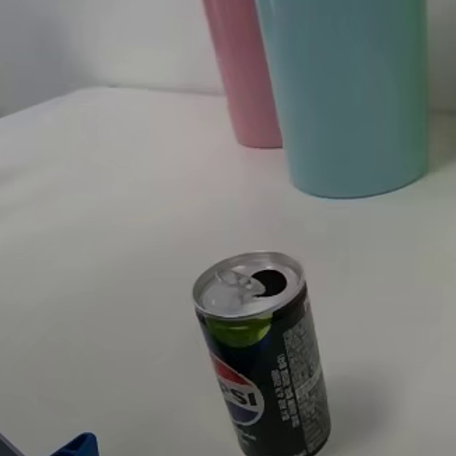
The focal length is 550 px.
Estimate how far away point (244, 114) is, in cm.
67.4
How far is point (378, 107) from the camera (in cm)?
48.7
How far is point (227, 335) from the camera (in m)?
0.236
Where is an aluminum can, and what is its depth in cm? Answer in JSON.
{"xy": [262, 360], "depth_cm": 24.3}
